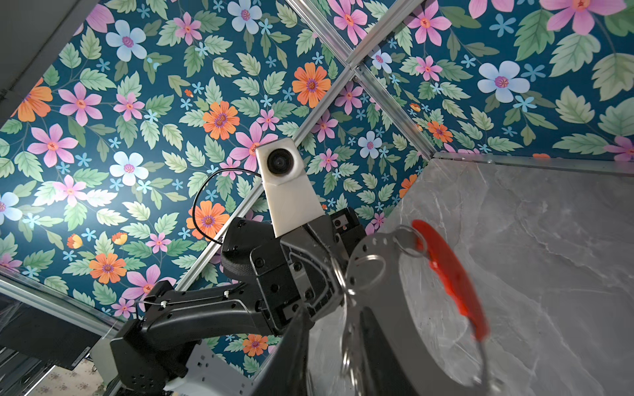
Query: Ranking the spot at pixel (261, 252) and the spot at pixel (242, 88) by distance from the camera, which comes out farther?
Result: My answer is the spot at pixel (242, 88).
Query: Which has more distance from the camera: the spot at pixel (514, 258) or the spot at pixel (173, 242)?
Result: The spot at pixel (173, 242) is more distant.
Query: How far is the spot at pixel (74, 180) located from the spot at pixel (261, 252)?
Result: roughly 74.9 cm
Query: From where the camera sits, does the spot at pixel (344, 29) lie nearer than the spot at pixel (340, 148)? Write 1 for yes and 0 for no.
Result: 1
Query: What depth would a depth sensor at the camera report for the spot at pixel (74, 180)?
Result: The depth is 58.7 cm.
